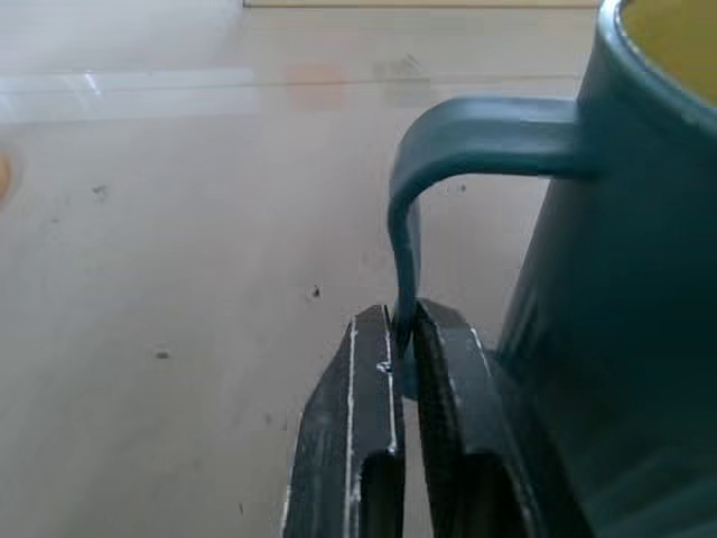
<question>Work out how far the spot at pixel (521, 288) is from the camera's viewpoint. Answer in centimetres.</question>
<answer>9.8 centimetres.</answer>
<question>Which is nearest the camera out of the spot at pixel (52, 372) and the spot at pixel (610, 49)?</question>
<answer>The spot at pixel (610, 49).</answer>
<question>distance from the spot at pixel (610, 49) to the spot at pixel (521, 288) (centimetres)?</question>
<answer>5.1 centimetres.</answer>
<question>Tell me how far it is between the spot at pixel (96, 232) and the spot at pixel (119, 200). Answer in centimetres.</question>
<answer>2.0 centimetres.</answer>
<question>Which one is farther, camera-wise: the spot at pixel (170, 391) or the spot at pixel (119, 200)?</question>
<answer>The spot at pixel (119, 200).</answer>
<question>Give me the direct distance from the spot at pixel (439, 515) to the spot at pixel (170, 391). Answer in centimetres.</question>
<answer>9.1 centimetres.</answer>
<question>Tell me which of the spot at pixel (96, 232) and the spot at pixel (439, 515) sits nearer to the lens.</question>
<answer>The spot at pixel (439, 515).</answer>
